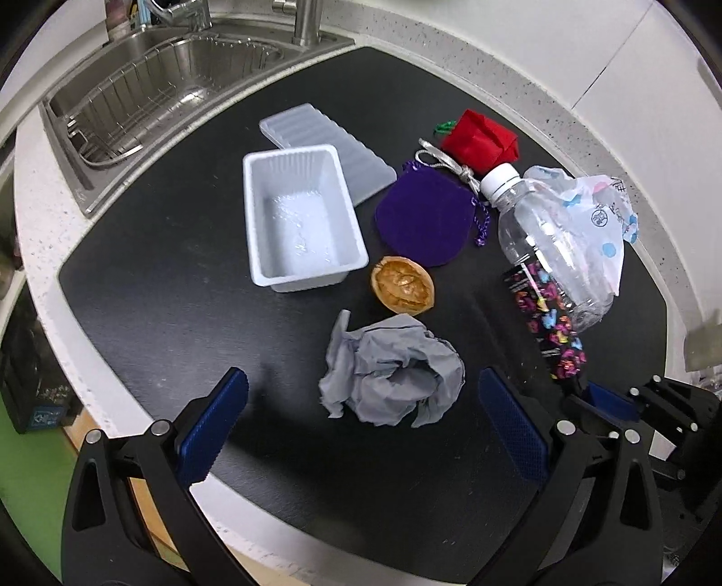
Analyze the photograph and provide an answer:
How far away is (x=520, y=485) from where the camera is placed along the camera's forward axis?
0.138 meters

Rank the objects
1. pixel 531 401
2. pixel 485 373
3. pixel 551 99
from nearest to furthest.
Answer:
pixel 531 401
pixel 485 373
pixel 551 99

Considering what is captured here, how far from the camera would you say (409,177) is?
0.614ft

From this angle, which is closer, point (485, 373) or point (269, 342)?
point (485, 373)

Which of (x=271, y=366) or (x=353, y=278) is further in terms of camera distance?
(x=353, y=278)

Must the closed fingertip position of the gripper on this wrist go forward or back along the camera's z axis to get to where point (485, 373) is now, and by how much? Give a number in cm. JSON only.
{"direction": "back", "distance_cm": 2.6}

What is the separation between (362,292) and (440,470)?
11.8 centimetres

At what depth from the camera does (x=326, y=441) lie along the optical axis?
13.1cm

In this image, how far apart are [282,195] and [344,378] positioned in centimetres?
12.1

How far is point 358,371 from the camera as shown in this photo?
117 mm

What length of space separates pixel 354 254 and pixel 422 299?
4.6 cm

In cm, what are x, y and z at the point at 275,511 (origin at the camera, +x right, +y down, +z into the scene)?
(-4.7, 12.1, 11.2)

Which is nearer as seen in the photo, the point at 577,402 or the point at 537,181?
the point at 577,402

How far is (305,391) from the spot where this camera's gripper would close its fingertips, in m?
0.034

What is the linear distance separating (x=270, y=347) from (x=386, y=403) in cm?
7.0

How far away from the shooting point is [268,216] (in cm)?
16.4

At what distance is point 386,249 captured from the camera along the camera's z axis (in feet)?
0.569

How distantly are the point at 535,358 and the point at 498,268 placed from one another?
73mm

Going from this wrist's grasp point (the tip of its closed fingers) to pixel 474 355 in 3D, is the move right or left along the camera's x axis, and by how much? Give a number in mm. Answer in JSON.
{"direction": "right", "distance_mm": 72}

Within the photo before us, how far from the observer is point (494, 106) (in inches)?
11.00

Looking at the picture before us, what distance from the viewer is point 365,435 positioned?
0.136m

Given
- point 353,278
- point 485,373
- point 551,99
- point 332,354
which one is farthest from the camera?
point 551,99

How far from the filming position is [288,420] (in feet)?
0.431

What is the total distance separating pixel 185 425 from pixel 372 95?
29.9cm

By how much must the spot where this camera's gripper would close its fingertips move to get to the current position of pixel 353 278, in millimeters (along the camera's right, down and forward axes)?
(-4, -43, 33)

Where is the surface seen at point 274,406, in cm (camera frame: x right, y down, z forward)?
(-4.5, 6.0, 13.2)

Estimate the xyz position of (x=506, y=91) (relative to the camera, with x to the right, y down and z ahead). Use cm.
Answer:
(20.6, -28.1, 27.3)
